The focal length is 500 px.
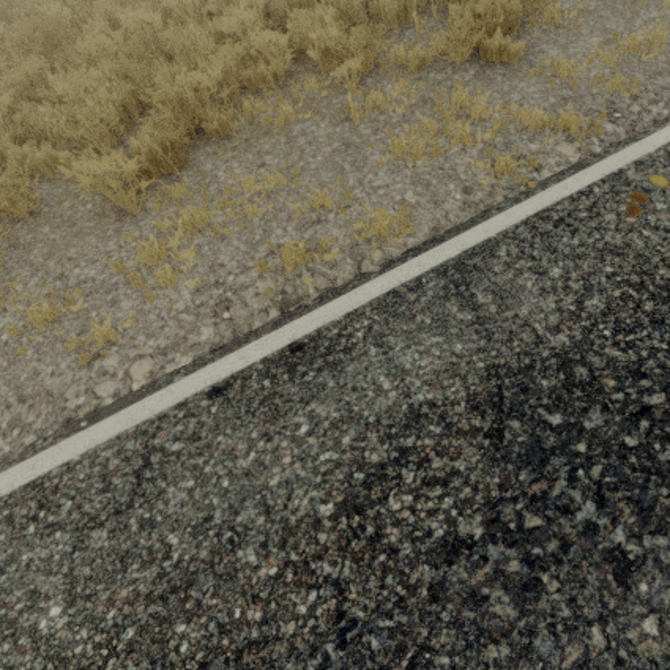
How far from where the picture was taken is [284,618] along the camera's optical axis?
8.97 ft

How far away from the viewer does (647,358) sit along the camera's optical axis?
2.96m

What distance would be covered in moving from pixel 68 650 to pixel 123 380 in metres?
1.59

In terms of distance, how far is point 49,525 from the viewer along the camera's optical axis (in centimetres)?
329

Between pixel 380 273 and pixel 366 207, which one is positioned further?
pixel 366 207

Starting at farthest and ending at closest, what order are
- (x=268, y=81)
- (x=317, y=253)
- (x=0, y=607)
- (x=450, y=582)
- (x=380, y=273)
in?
(x=268, y=81)
(x=317, y=253)
(x=380, y=273)
(x=0, y=607)
(x=450, y=582)

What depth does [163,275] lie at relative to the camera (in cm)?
422

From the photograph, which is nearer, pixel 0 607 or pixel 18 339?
pixel 0 607

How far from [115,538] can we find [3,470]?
101 cm

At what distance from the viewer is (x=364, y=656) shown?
8.44 ft

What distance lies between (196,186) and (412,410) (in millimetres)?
3130

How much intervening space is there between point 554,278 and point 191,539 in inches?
110

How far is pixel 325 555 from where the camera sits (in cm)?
284

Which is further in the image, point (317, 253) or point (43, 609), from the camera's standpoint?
point (317, 253)

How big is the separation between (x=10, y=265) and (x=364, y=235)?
316cm

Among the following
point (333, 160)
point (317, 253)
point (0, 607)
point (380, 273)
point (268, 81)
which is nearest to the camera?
point (0, 607)

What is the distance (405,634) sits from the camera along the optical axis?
101 inches

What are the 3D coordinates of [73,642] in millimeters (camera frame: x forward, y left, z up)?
(2919, 1282, -1508)

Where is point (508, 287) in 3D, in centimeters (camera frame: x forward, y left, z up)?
(344, -124, 34)

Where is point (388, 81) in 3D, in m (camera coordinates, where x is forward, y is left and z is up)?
(5.21, -0.59, 2.80)

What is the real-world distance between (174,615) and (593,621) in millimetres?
2051

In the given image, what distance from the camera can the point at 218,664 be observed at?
2.71 meters

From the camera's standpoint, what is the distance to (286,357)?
3.55m
